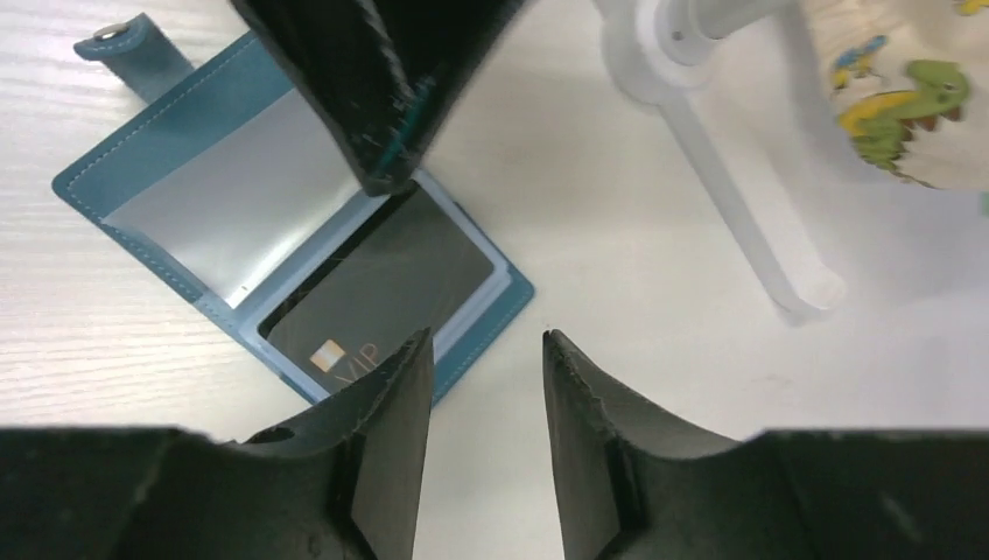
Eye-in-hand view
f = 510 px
How far do the fingertips need to slide left or right to match up with the black VIP credit card at (402, 273), in cm? Estimate: 3.5 centimetres left.
If I wanted my jaws lined up with the card holder at (324, 268), how far would I slide sideways, in cm? Approximately 6.4 centimetres left.
How far should I advance the hand so its fingertips are level with the card holder at (324, 268), in cm? About 4.6 centimetres, forward only.
Along the gripper's pointing direction, would the black VIP credit card at (402, 273) lie beyond a 10 centimetres advance? no
